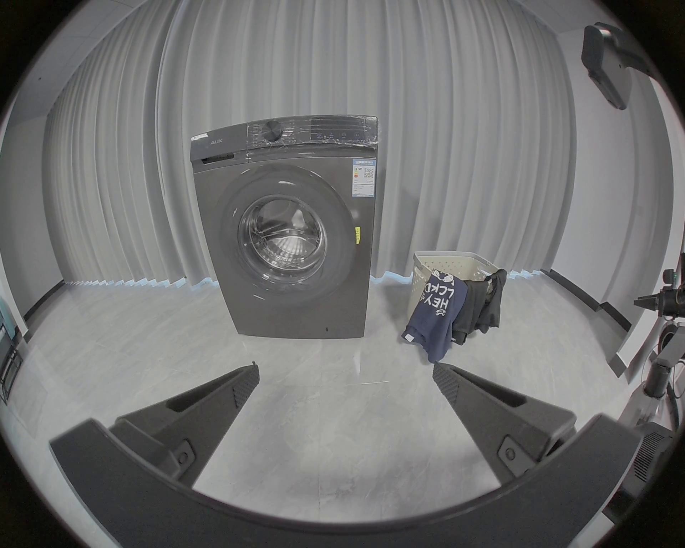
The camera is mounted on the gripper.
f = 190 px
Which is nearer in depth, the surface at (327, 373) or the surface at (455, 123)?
the surface at (327, 373)
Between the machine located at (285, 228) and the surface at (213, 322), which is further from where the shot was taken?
the surface at (213, 322)
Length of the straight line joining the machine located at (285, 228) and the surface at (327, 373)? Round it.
roughly 0.56m
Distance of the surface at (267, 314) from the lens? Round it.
roughly 0.73m
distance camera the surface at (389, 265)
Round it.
roughly 1.34m
